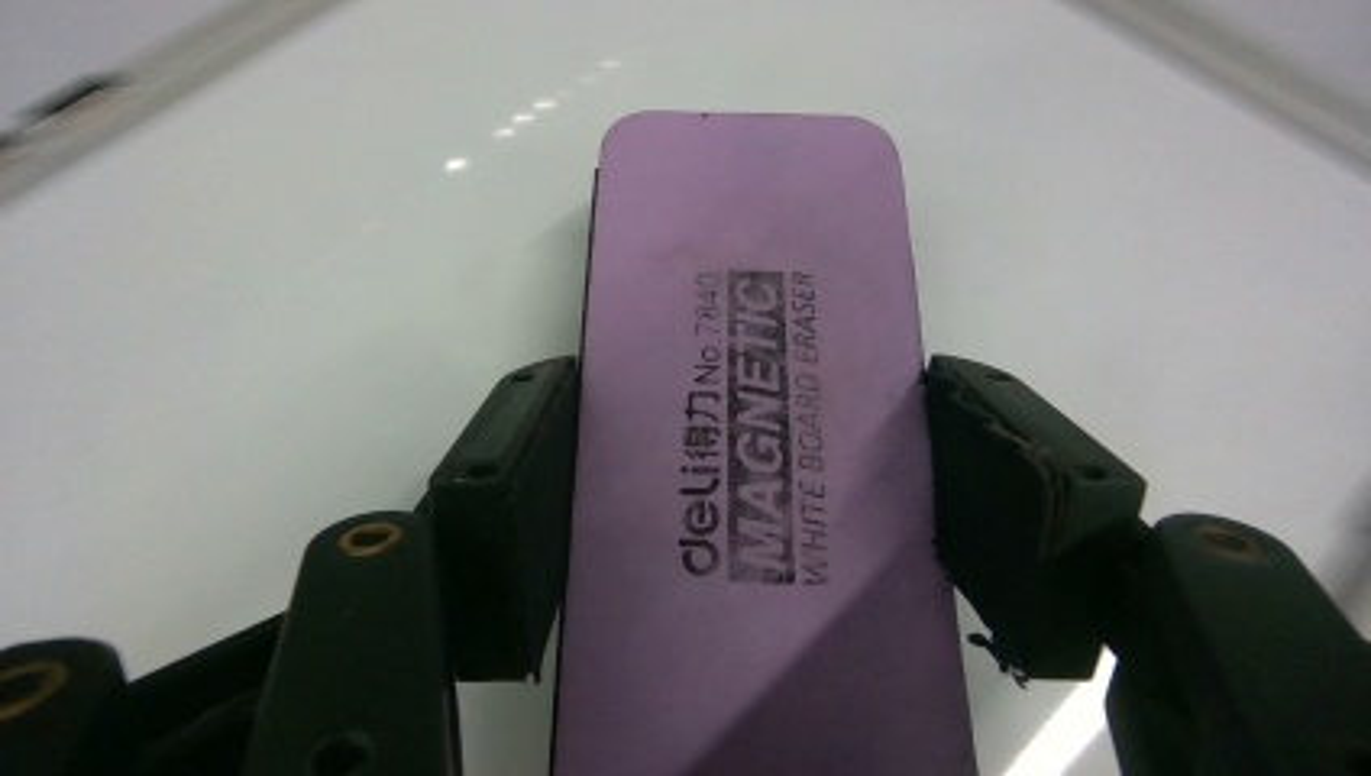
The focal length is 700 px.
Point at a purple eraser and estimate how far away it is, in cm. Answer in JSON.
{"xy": [764, 654], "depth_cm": 7.9}
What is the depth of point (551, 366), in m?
0.092
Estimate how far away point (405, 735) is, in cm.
4.6
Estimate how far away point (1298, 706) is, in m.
0.047
